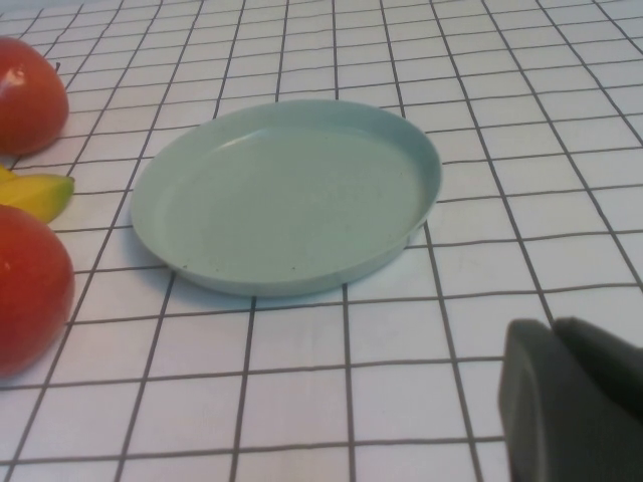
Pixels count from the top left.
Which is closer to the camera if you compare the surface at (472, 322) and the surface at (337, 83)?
the surface at (472, 322)
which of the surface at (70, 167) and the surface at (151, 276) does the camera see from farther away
the surface at (70, 167)
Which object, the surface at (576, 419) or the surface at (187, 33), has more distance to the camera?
the surface at (187, 33)
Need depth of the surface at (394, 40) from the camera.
56 cm
